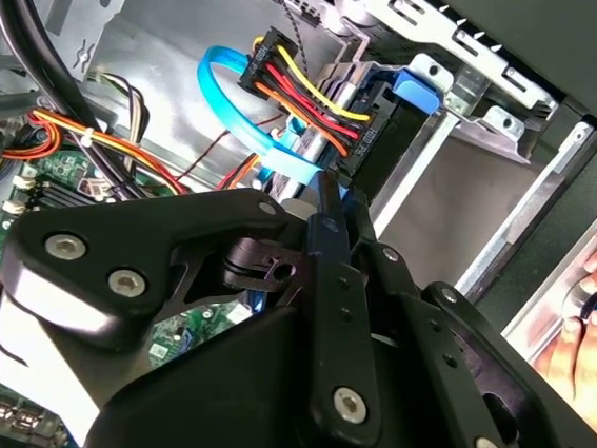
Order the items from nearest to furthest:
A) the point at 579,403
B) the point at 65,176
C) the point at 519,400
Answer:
1. the point at 519,400
2. the point at 65,176
3. the point at 579,403

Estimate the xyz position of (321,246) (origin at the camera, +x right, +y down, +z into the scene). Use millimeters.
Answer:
(6, 6, 106)

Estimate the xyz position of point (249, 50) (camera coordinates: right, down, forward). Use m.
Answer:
(-0.034, -0.120, 0.289)

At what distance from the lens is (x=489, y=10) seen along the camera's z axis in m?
0.130

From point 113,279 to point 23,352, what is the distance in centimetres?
2.2

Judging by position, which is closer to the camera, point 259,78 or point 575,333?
point 259,78

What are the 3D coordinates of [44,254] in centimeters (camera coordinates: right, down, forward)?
(-4.1, 0.5, 6.7)

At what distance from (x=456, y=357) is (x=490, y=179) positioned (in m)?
0.158

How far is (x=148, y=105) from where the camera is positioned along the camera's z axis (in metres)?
0.299

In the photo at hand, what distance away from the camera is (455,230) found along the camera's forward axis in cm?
23.1

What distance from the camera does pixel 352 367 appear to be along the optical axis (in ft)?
0.233

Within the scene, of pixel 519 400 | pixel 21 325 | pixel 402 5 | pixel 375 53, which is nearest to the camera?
pixel 21 325

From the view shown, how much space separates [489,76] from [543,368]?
35.2 centimetres

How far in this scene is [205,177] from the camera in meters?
0.319

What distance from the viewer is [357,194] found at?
14.7 cm

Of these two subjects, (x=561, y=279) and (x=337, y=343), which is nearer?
(x=337, y=343)

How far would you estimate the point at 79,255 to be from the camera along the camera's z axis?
71 mm

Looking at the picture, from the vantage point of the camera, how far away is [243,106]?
0.990 ft

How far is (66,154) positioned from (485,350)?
0.954 feet

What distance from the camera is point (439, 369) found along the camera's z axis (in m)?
0.078

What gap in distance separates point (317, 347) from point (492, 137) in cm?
14.2

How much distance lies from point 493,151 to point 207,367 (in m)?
0.196

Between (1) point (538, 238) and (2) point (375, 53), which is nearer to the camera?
(1) point (538, 238)
